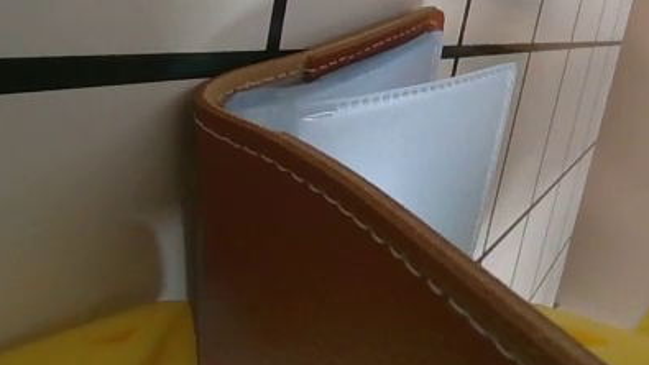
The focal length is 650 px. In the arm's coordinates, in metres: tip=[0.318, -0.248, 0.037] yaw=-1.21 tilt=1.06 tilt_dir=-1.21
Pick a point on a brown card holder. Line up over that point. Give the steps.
Brown card holder: pixel (365, 359)
Going straight down, the gripper lands at: (192, 266)
Gap right in the picture ≈ -0.013 m, after correcting for the viewing angle (in raw pixels, the point is right of the landing spot)
Gap up in the picture ≈ 0.013 m, after correcting for the viewing angle (in raw pixels, the point is below the landing spot)
Picture right, in the arm's axes = (cos(yaw), sin(yaw)) = (cos(-1.21), sin(-1.21)) = (0.353, -0.936)
Picture up, in the arm's axes = (-sin(yaw), cos(yaw)) = (0.936, 0.353)
Move = gap right × picture right + gap up × picture up = -0.013 × (0.353, -0.936) + 0.013 × (0.936, 0.353) = (0.008, 0.017) m
New position = tip + move = (0.318, -0.248) + (0.008, 0.017) = (0.326, -0.231) m
Distance to move = √(0.008² + 0.017²) = 0.019 m
Lined up before moving (within 0.02 m)? 0.019 < 0.02, so yes
